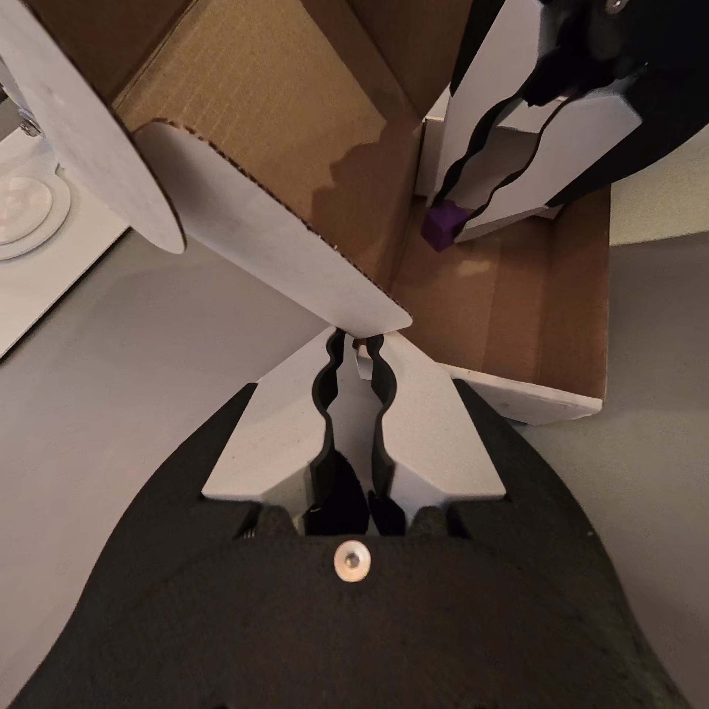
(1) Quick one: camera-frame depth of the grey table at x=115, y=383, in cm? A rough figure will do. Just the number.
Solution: 19
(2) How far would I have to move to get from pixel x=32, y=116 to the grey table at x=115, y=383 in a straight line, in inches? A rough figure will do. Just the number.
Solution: 9
